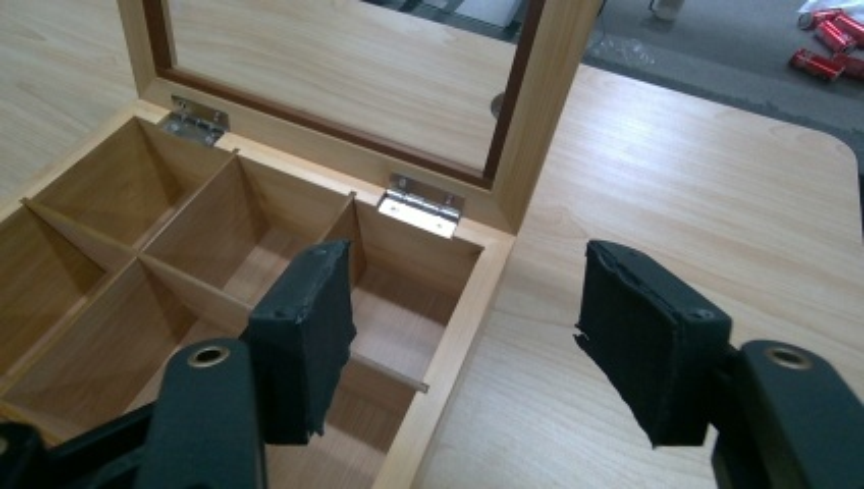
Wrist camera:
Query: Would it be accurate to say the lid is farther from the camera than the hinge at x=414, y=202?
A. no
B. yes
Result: B. yes
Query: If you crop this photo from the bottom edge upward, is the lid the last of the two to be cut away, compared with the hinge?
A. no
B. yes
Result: B. yes
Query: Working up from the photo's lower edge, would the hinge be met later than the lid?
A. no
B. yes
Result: A. no
